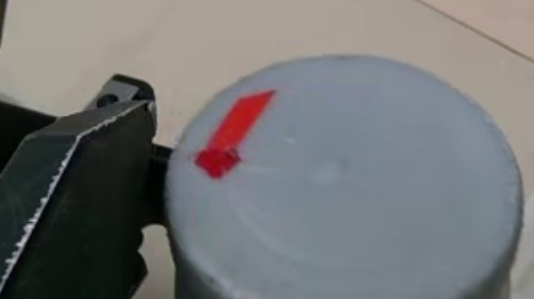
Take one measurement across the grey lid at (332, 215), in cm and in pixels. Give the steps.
Real size: about 4.6 cm
Edge pixels: (168, 215), (520, 215)
Size in the image = 520 - 168 = 352 px
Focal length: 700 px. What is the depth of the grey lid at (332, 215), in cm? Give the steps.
Distance = focal length * real size / size in the image = 700 * 4.6 / 352 = 9.1 cm
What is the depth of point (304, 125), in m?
0.100
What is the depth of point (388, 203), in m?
0.090
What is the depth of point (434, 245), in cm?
8.6
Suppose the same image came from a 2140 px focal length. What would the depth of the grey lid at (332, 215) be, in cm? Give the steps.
Distance = focal length * real size / size in the image = 2140 * 4.6 / 352 = 28.0 cm
